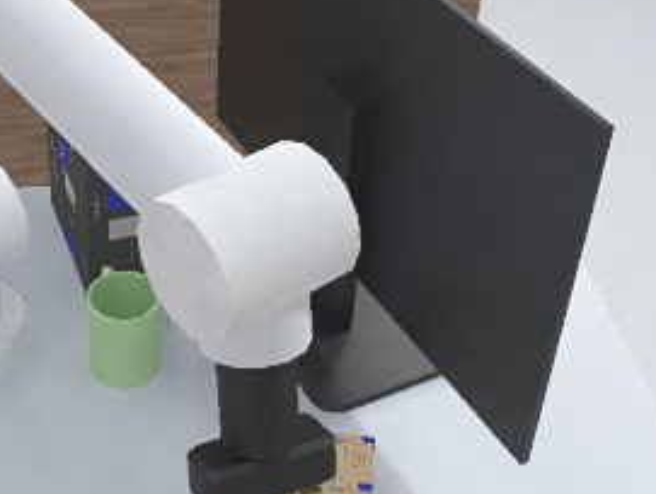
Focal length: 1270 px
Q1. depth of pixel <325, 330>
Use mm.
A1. 1260 millimetres

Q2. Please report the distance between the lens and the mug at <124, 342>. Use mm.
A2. 1155 millimetres

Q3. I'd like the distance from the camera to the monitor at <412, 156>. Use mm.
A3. 1075 millimetres

